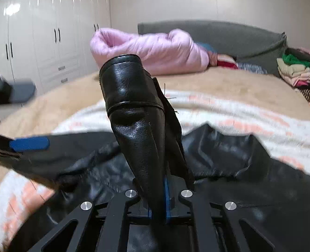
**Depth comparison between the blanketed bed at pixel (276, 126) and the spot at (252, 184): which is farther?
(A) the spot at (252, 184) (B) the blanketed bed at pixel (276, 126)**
(B) the blanketed bed at pixel (276, 126)

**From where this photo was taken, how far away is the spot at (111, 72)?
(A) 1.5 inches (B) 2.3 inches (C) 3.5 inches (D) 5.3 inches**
(C) 3.5 inches

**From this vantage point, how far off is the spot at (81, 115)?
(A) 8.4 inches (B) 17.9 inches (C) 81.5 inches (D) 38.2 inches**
(B) 17.9 inches

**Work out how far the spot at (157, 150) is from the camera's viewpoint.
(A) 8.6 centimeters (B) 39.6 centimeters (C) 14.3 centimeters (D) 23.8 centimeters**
(A) 8.6 centimeters

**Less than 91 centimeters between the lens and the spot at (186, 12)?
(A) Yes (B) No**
(B) No

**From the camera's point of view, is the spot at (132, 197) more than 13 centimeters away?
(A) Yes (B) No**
(B) No

